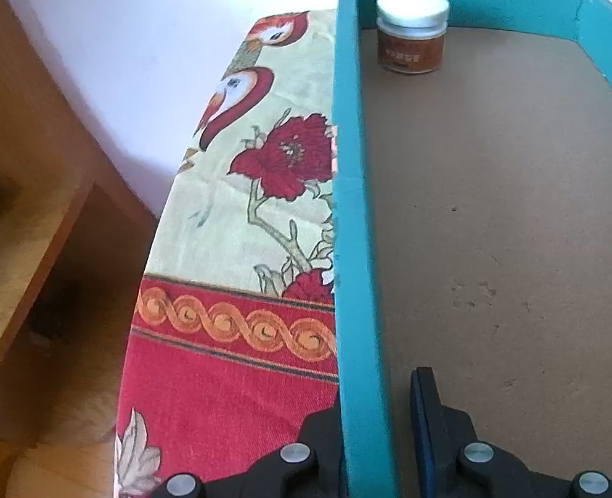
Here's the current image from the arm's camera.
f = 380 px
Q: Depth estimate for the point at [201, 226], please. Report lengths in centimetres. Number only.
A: 18.8
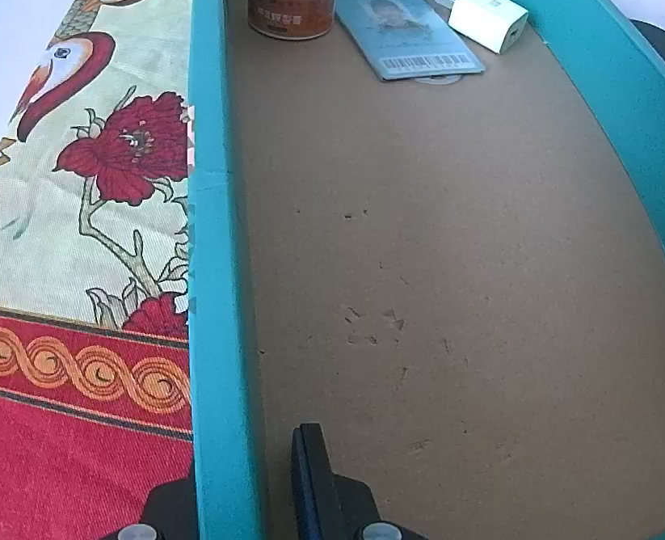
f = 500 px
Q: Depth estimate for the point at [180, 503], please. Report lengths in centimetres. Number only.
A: 8.4
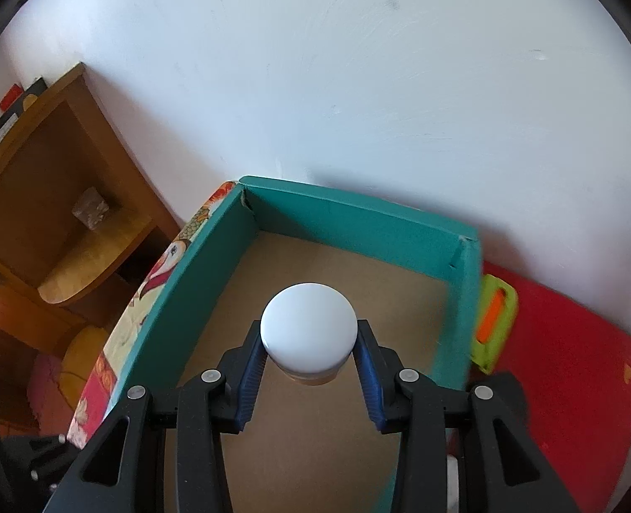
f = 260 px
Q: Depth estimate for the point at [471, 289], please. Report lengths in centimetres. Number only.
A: 12.9
